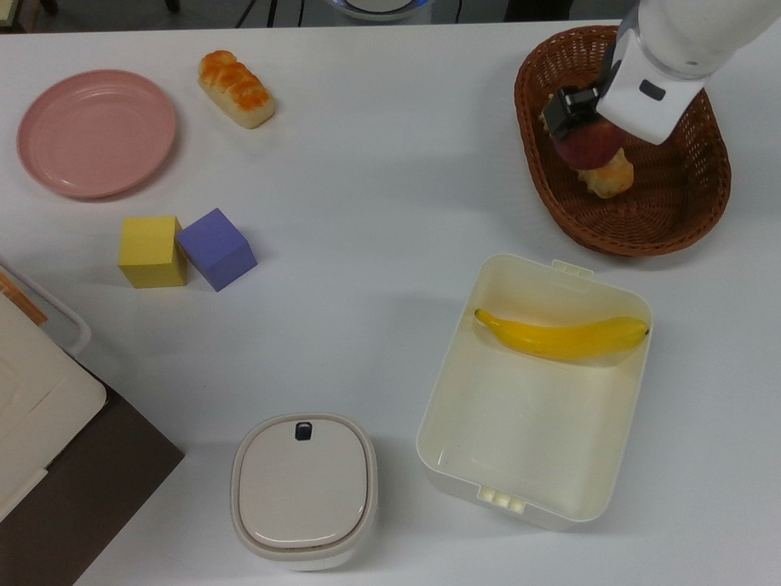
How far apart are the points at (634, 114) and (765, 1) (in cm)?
13.7
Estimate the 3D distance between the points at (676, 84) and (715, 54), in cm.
4.4
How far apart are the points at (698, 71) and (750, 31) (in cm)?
6.7
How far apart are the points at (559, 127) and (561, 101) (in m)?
0.036
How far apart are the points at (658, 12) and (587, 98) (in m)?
0.148
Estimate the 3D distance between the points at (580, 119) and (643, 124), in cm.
14.7
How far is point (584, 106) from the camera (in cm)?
76.4
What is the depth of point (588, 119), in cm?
75.8
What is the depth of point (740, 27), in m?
0.535
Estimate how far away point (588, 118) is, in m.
0.758
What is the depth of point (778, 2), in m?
0.511
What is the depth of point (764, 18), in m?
0.526
